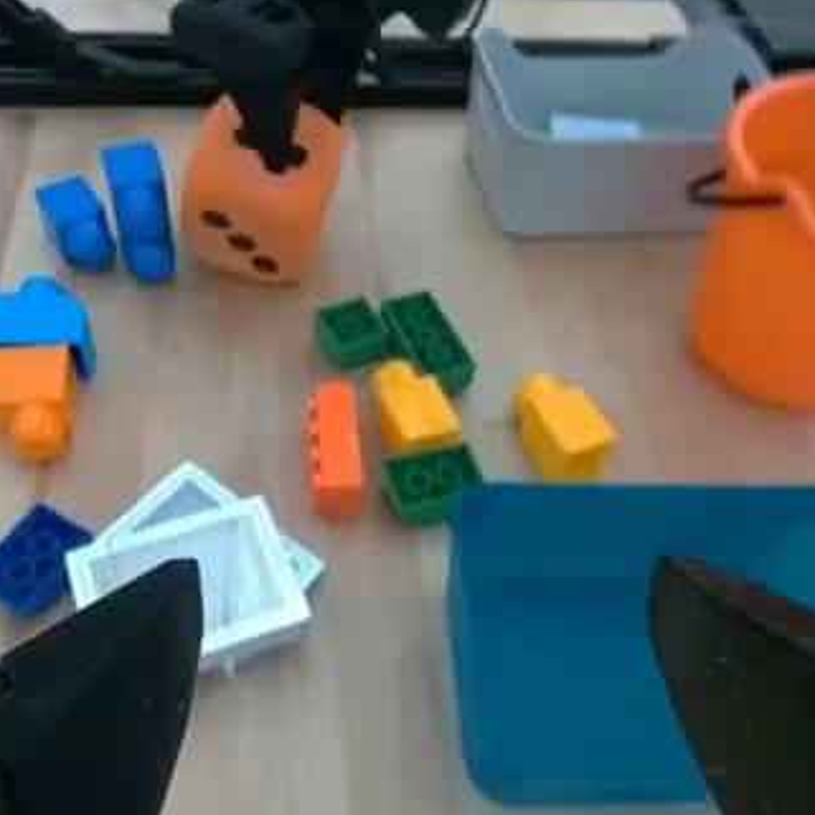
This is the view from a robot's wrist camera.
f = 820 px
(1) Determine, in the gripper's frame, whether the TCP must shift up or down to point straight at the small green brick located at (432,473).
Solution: Shift down.
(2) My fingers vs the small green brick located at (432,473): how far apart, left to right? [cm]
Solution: It's 3.5 cm to the right.
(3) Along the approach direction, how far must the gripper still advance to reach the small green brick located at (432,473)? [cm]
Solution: 29.2 cm forward.
